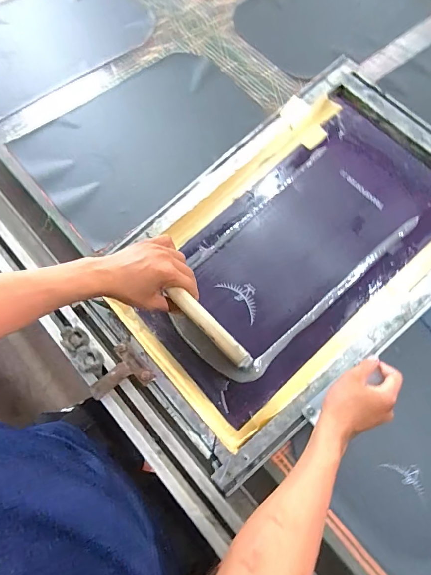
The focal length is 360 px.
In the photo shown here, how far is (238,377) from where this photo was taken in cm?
56.2

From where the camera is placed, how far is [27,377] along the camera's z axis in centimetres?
140.6

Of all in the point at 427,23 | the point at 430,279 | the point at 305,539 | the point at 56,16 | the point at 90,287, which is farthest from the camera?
the point at 56,16

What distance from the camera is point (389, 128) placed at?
0.63m

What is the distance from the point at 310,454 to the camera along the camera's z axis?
392mm

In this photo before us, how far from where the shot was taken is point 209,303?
2.000 feet

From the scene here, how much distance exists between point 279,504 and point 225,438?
0.18 metres

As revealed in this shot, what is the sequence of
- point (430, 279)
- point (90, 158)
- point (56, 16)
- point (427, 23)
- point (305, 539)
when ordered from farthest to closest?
point (56, 16)
point (427, 23)
point (90, 158)
point (430, 279)
point (305, 539)

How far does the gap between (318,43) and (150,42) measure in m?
0.44

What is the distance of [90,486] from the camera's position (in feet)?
1.25

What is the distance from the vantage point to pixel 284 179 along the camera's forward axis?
658mm

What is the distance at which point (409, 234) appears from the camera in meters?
0.58

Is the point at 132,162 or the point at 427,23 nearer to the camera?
the point at 132,162

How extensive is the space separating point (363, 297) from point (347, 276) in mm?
42

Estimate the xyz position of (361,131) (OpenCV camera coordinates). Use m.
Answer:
(0.262, -0.271, 0.649)

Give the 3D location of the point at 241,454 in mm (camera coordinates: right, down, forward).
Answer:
(38, 246, 503)

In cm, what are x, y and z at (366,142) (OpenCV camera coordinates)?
(26.9, -25.1, 64.2)

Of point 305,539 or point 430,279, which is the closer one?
point 305,539

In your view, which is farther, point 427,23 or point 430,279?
point 427,23

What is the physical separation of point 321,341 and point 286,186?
28.3 centimetres

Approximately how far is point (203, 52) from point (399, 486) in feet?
3.26

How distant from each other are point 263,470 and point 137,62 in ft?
3.01

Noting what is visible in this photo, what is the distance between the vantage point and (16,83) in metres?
0.91
